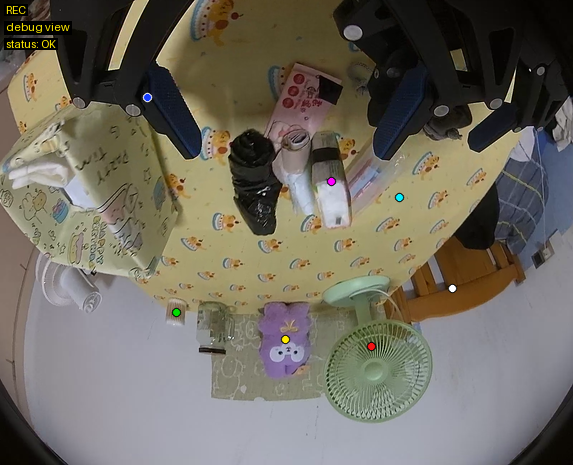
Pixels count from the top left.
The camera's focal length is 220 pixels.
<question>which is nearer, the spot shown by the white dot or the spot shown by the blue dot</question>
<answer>The spot shown by the blue dot.</answer>
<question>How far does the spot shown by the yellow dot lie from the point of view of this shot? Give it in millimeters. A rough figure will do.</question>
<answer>486 mm.</answer>
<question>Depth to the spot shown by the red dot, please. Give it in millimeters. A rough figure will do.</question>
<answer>330 mm.</answer>
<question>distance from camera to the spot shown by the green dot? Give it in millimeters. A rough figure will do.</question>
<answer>489 mm.</answer>
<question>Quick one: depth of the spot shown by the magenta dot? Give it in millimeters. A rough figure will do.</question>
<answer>142 mm.</answer>
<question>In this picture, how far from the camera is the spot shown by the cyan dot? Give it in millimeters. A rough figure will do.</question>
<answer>259 mm.</answer>
